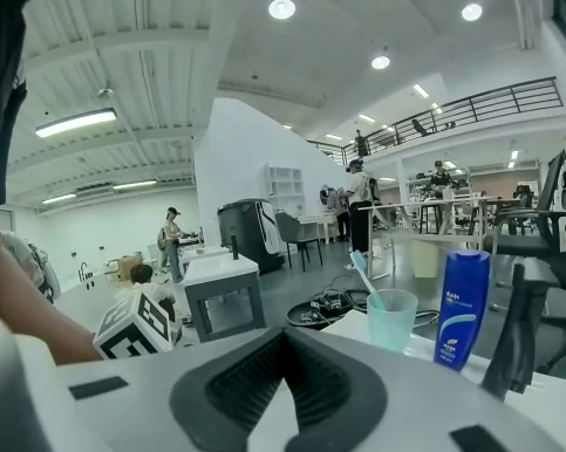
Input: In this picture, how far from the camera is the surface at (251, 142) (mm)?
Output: 3343 mm
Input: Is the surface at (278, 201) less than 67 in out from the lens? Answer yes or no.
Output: no
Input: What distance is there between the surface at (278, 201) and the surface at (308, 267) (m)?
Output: 1.672 m
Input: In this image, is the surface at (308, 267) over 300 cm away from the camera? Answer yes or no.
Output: no
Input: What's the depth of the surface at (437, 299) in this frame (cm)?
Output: 98.8 cm
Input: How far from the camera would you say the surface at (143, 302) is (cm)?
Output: 16.8 cm
